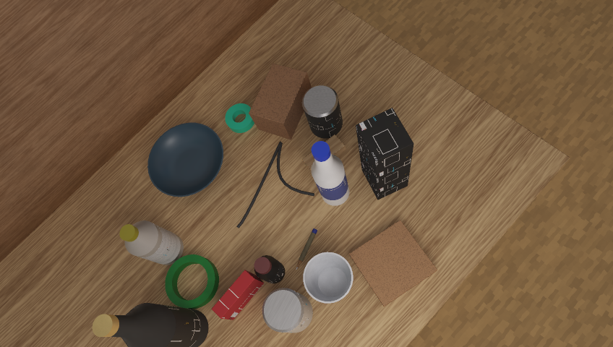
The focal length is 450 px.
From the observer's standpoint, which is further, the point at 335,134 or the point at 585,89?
the point at 585,89

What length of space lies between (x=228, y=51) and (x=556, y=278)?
125.9 cm

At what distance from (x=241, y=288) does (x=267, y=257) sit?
0.07 m

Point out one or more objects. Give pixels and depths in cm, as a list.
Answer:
- bottle (152, 242): 84.1 cm
- box (392, 262): 85.4 cm

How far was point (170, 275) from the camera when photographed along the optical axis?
3.007ft

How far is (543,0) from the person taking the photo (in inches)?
72.30

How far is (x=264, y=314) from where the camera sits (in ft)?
2.54

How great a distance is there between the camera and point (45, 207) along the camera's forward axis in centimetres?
116.1

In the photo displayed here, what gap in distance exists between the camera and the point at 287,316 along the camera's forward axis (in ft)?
2.52

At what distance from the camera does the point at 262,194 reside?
96.9cm

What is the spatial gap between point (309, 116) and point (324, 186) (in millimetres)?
166

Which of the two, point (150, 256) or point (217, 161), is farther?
point (217, 161)

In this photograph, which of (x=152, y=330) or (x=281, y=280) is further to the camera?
(x=281, y=280)

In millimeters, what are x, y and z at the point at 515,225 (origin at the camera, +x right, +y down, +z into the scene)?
(723, 182, 1554)

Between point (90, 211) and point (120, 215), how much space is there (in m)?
0.08

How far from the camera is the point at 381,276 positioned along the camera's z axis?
2.786ft

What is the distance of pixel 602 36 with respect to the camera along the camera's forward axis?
1.74 metres

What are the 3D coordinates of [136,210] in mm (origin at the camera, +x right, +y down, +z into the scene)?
(-381, 84, 1006)
